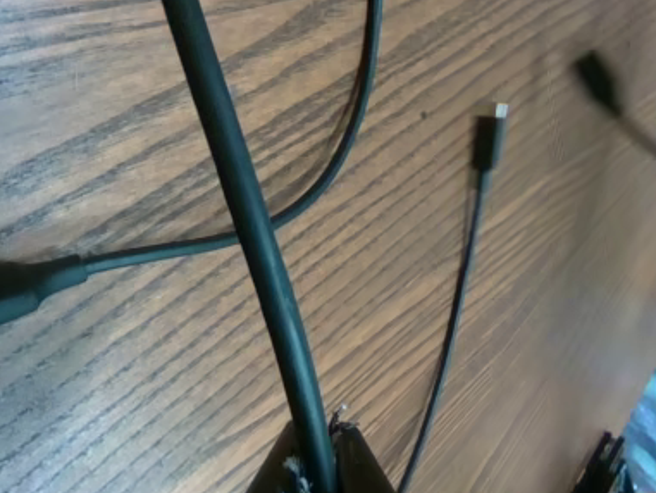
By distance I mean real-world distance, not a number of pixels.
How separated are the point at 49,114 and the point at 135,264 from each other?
0.041 metres

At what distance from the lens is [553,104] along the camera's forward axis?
0.320 meters

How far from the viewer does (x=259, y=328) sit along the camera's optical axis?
18.2 centimetres

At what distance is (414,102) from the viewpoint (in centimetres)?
22.0

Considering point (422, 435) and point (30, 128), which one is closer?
point (30, 128)

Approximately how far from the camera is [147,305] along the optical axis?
14.9 cm

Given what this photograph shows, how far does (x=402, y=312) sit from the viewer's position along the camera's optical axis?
24.5 centimetres

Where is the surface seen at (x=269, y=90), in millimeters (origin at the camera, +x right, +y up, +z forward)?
(-17, 46, 166)

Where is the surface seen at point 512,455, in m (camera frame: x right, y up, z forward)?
(0.131, -0.148, 0.394)

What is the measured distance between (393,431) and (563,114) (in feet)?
0.696

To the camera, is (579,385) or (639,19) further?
(579,385)

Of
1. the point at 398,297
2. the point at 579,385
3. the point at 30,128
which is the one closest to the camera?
the point at 30,128

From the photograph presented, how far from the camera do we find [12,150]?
11.8 cm

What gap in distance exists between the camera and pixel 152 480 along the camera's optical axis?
16.2 centimetres

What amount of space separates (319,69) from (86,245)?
0.091m

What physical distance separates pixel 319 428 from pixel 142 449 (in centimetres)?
10.6

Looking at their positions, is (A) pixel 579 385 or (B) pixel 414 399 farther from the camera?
(A) pixel 579 385

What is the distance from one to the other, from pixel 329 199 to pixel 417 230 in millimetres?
60

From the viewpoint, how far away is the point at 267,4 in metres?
0.159

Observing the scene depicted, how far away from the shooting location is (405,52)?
0.688 feet

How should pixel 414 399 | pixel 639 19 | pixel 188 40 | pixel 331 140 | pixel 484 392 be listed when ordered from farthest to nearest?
pixel 639 19 > pixel 484 392 > pixel 414 399 > pixel 331 140 > pixel 188 40

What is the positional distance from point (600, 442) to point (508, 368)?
322 millimetres

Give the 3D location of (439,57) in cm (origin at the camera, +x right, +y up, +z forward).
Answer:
(4.5, 7.6, 22.7)
